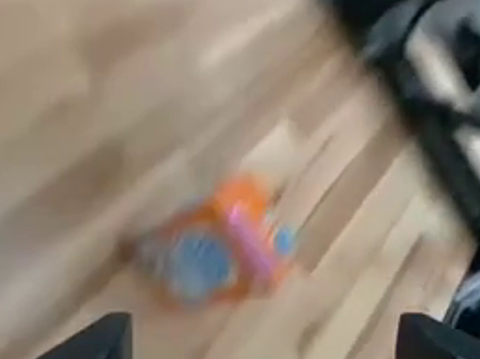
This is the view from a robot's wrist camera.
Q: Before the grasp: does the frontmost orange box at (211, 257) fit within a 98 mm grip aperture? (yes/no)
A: yes
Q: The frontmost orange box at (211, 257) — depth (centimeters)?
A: 41.9 cm
